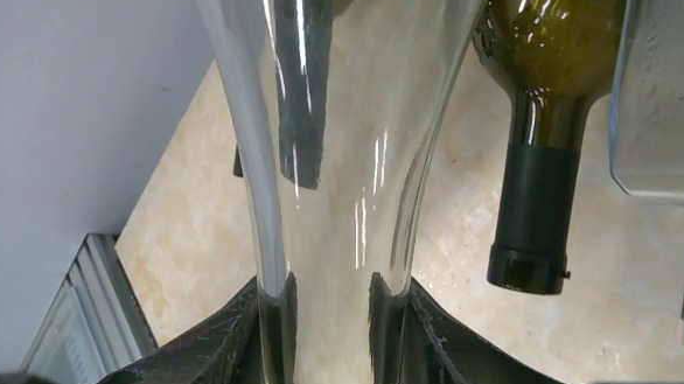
Query: Estimate the straight-line distance from the gripper tips to the wine bottle near [546, 36]. Use inches.
Result: 4.7
